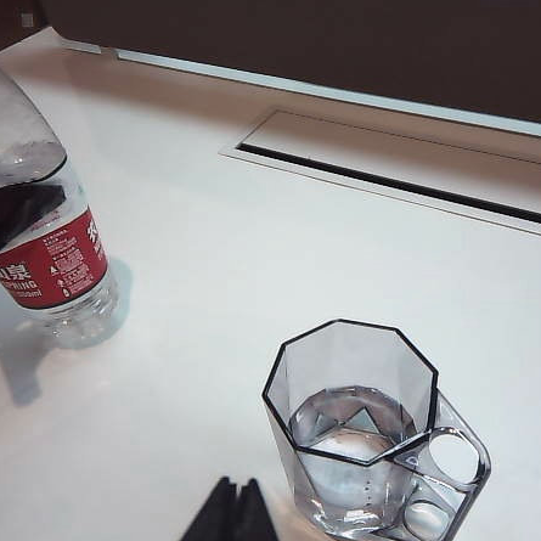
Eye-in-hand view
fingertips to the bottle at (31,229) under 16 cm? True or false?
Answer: false
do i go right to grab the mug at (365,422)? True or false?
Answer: true
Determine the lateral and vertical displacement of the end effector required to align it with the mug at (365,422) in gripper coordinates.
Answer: right: 0.049 m, then down: 0.161 m
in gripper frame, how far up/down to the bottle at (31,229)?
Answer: down: 0.061 m
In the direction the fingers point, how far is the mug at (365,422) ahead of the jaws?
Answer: approximately 0.179 m
